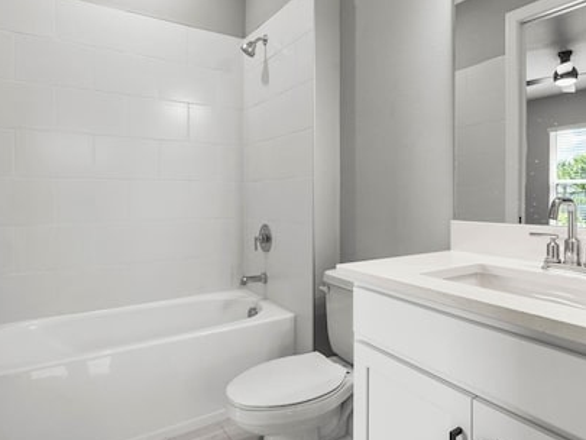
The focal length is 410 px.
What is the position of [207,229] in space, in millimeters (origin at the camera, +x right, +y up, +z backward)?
(-512, -53, -2625)

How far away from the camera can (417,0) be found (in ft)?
5.12

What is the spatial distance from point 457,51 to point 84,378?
6.26 feet

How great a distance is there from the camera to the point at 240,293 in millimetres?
2628

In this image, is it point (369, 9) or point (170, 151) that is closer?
point (369, 9)

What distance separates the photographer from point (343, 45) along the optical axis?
2.01 meters

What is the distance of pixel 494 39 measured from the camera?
4.25 feet

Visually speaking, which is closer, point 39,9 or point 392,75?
point 392,75

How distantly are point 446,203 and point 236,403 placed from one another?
103 cm

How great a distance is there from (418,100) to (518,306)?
1.09m

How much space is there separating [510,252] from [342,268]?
22.3 inches

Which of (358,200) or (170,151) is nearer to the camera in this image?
(358,200)

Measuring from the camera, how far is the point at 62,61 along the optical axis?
7.32ft

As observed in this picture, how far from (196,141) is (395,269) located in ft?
5.96

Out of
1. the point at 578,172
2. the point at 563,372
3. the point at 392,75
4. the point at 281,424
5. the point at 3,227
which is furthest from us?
the point at 3,227

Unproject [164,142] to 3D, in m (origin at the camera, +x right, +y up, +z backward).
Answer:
(-0.73, 0.46, -2.47)

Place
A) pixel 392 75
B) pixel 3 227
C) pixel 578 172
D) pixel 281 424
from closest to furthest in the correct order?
pixel 578 172
pixel 281 424
pixel 392 75
pixel 3 227

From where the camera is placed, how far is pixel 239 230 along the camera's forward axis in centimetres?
273

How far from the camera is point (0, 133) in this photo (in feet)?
6.92

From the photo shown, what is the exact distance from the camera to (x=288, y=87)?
85.8 inches

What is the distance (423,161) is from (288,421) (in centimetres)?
107

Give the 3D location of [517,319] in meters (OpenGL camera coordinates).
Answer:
(0.39, -0.17, -0.68)

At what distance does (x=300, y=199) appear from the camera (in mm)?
2101
